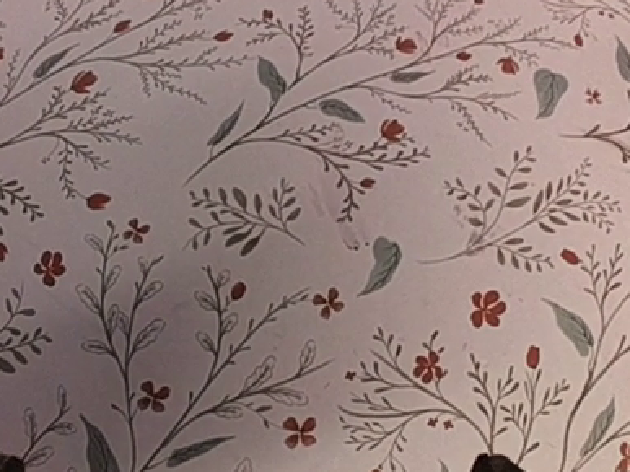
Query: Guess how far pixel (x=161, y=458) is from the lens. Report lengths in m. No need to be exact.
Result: 0.21m
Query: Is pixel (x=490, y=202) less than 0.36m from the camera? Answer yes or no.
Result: Yes
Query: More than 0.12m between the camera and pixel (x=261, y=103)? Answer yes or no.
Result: Yes
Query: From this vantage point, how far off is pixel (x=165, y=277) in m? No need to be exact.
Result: 0.24m
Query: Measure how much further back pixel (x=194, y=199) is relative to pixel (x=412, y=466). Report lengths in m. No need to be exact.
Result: 0.04m
